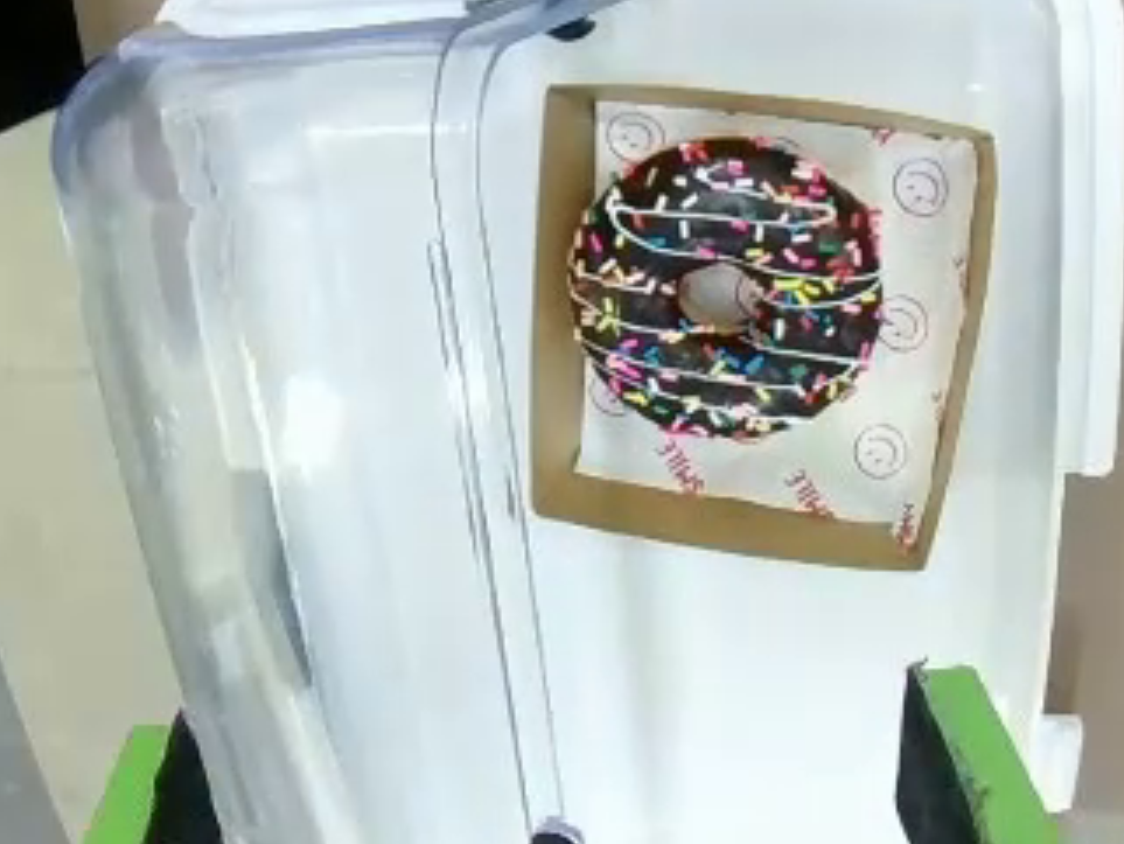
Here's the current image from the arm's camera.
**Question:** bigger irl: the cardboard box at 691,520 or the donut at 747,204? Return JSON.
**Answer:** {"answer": "cardboard box"}

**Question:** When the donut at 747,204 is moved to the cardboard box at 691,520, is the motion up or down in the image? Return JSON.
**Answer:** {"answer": "down"}

